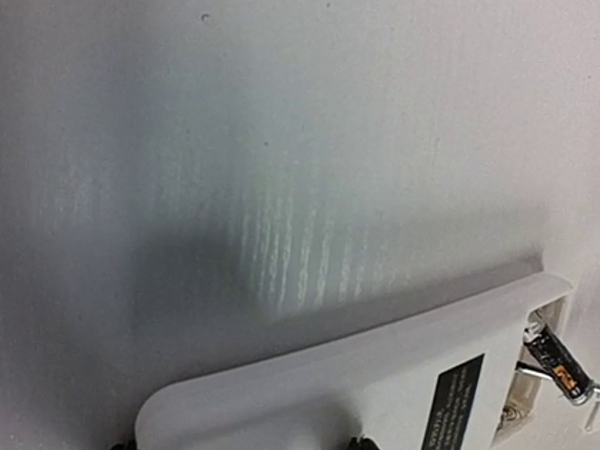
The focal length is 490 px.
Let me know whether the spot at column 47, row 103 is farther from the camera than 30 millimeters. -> yes
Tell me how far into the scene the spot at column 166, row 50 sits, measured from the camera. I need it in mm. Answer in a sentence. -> The spot at column 166, row 50 is at a depth of 74 millimeters.
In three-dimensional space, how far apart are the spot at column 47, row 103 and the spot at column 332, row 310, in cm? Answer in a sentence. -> In the real scene, the spot at column 47, row 103 and the spot at column 332, row 310 are separated by 7.2 centimeters, point to point.
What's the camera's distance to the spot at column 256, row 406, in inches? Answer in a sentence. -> Relative to the camera, the spot at column 256, row 406 sits at a depth of 3.3 inches.
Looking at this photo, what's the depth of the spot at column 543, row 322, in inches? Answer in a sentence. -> The spot at column 543, row 322 sits 5.2 inches from the camera.
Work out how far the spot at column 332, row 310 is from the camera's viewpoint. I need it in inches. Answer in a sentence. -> In this image, the depth of the spot at column 332, row 310 is roughly 4.2 inches.
